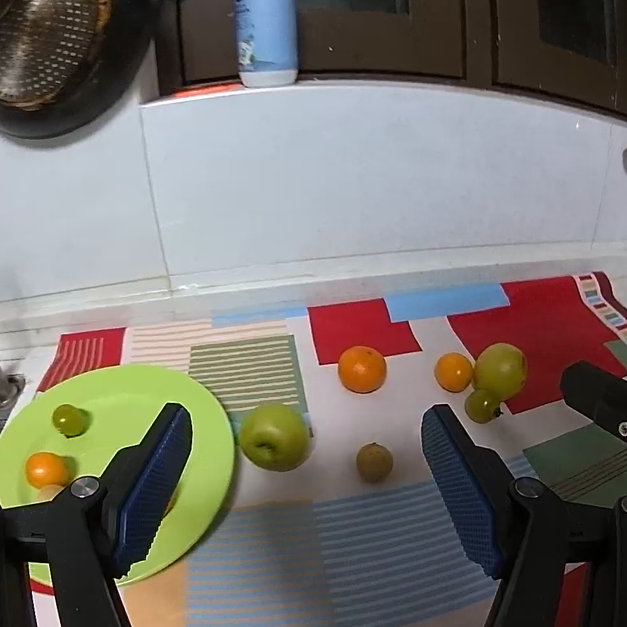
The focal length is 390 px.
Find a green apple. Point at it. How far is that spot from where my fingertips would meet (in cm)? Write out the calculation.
Where the fingertips would meet: pixel (305, 409), depth ≈ 13.1 cm
Green apple: pixel (276, 437), depth ≈ 24.9 cm
Ahead = object depth - fingertip depth = 24.9 - 13.1 = 11.8 cm
Right of the fingertips ≈ -1.9 cm
Down from the fingertips ≈ 5.1 cm
Straight-line distance = √(ahead² + right² + down²) = √(11.8² + (-1.9)² + 5.1²) = 13.0 cm
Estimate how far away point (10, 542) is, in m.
0.054
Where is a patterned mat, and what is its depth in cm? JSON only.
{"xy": [260, 564], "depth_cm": 20.4}
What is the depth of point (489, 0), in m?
0.344
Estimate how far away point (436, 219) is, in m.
0.425
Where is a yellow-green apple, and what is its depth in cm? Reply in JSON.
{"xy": [501, 370], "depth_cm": 29.3}
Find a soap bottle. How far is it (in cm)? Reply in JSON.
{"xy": [265, 15], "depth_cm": 29.3}
